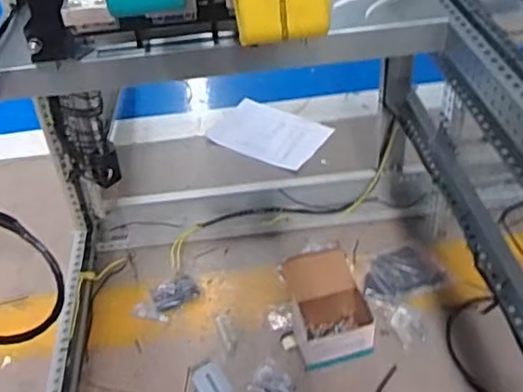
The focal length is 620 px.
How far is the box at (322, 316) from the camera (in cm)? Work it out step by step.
Edge pixels: (312, 252), (341, 360)
Physical span: about 20.2 cm
Span in the image = sqrt((341 - 312)^2 + (360 - 252)^2) = 112 px
Distance = focal length * physical span / span in the image = 620 * 20.2 / 112 = 111.8 cm
